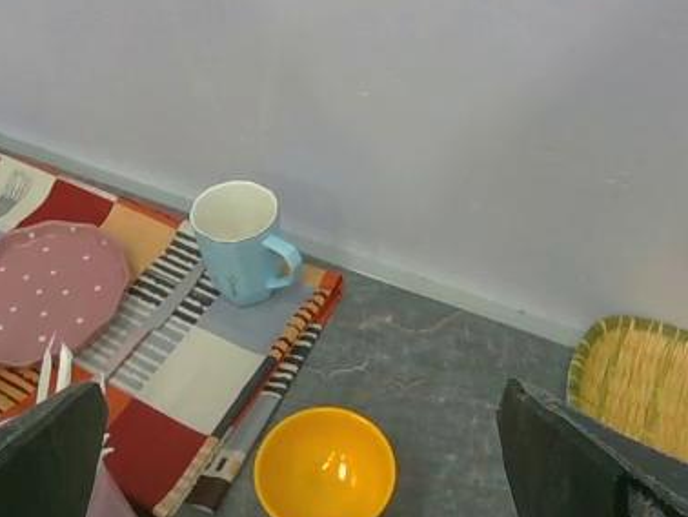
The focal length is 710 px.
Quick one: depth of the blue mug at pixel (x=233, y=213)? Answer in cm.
69.3 centimetres.
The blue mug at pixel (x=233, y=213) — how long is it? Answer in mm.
121 millimetres.
